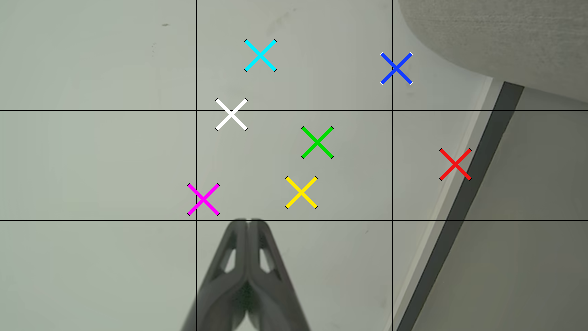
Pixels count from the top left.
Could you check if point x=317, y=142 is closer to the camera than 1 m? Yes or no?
Yes
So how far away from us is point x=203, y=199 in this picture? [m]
The depth is 0.585 m.
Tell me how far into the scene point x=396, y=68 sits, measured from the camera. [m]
Estimated at 0.558 m.
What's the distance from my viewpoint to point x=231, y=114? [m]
Estimated at 0.542 m.
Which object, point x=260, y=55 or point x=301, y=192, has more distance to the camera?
My answer is point x=301, y=192.
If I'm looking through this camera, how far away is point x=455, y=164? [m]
Its depth is about 0.635 m.
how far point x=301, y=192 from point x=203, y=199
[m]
approx 0.181 m
